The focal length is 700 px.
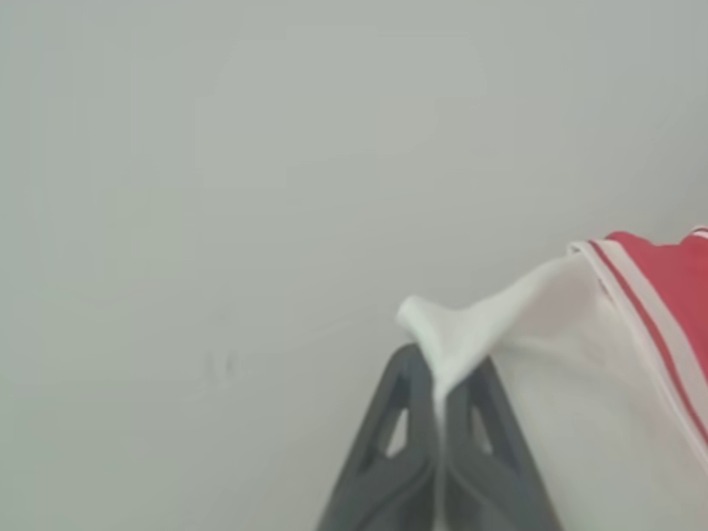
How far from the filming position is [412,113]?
1.422ft

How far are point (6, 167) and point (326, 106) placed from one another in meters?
0.167

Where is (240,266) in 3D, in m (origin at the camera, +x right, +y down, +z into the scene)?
(-0.065, 0.001, 0.426)

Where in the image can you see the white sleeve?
(611,507)

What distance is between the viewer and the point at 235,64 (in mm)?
397

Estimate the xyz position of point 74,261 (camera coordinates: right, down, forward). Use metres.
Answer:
(-0.147, -0.002, 0.399)

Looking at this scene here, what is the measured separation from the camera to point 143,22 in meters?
0.380

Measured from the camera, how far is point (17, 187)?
0.382m

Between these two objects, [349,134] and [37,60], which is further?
[349,134]

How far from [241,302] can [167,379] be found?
6.2 centimetres

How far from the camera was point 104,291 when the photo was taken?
40.6cm

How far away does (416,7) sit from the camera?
41.8 cm

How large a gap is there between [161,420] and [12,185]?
0.153 meters

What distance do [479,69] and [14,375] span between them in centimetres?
32.0

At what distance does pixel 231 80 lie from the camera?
15.68 inches

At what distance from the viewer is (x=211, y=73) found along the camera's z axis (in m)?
0.394

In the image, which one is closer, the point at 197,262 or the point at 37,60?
the point at 37,60
